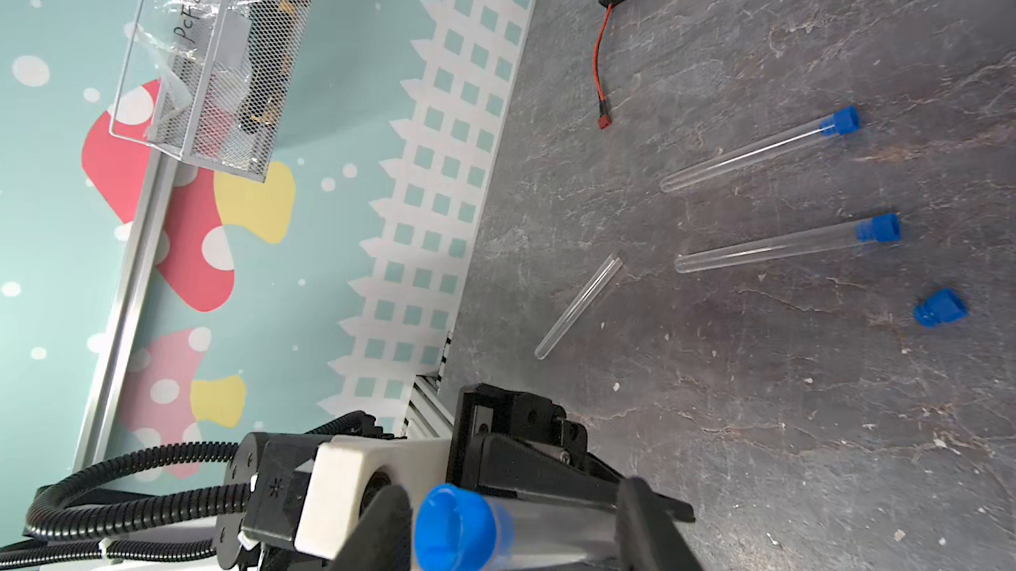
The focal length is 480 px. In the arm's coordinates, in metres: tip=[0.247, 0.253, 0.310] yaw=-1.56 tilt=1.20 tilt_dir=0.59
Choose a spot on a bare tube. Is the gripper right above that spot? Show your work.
Bare tube: at (611, 268)
Where the gripper would land: (973, 504)
Offset right in the picture ≈ -0.228 m
Offset up in the picture ≈ 0.200 m
Picture right, in the arm's axes = (cos(yaw), sin(yaw)) = (cos(-1.56), sin(-1.56)) = (0.011, -1.000)
Picture up, in the arm's axes = (-sin(yaw), cos(yaw)) = (1.000, 0.011)
Move = offset right × picture right + offset up × picture up = -0.228 × (0.011, -1.000) + 0.200 × (1.000, 0.011) = (0.197, 0.230) m
Goal = tip + move = (0.247, 0.253) + (0.197, 0.230) = (0.444, 0.483) m
Length of the move = √(0.197² + 0.230²) = 0.303 m
Lined up (within 0.02 m)? 0.303 ≥ 0.02, so no
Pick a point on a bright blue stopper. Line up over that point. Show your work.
Bright blue stopper: at (843, 122)
Where the gripper would land: (973, 504)
Offset right in the picture ≈ 0.003 m
Offset up in the picture ≈ 0.222 m
Picture right, in the arm's axes = (cos(yaw), sin(yaw)) = (cos(-1.56), sin(-1.56)) = (0.011, -1.000)
Picture up, in the arm's axes = (-sin(yaw), cos(yaw)) = (1.000, 0.011)
Move = offset right × picture right + offset up × picture up = 0.003 × (0.011, -1.000) + 0.222 × (1.000, 0.011) = (0.222, -0.001) m
Goal = tip + move = (0.247, 0.253) + (0.222, -0.001) = (0.469, 0.252) m
Length of the move = √(0.222² + (-0.001)²) = 0.222 m
Lined up before the move (within 0.02 m)? 0.222 ≥ 0.02, so no
